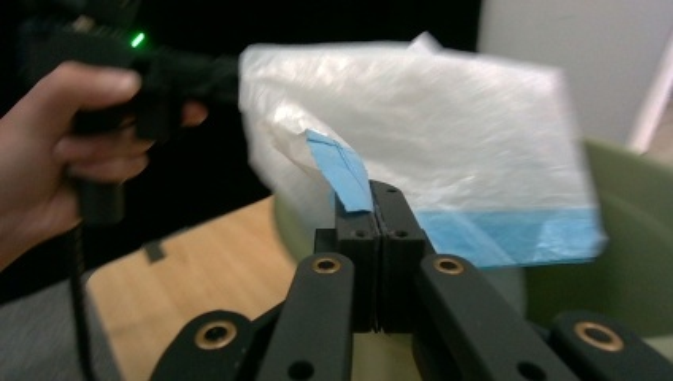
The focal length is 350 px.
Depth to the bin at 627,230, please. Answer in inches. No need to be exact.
8 inches
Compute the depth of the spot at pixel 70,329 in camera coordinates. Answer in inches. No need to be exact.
45 inches
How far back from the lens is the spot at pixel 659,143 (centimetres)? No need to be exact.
230 centimetres
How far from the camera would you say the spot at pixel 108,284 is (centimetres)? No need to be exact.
40 centimetres
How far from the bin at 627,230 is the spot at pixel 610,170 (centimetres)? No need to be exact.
4 centimetres
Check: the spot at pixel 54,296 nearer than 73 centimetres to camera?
No
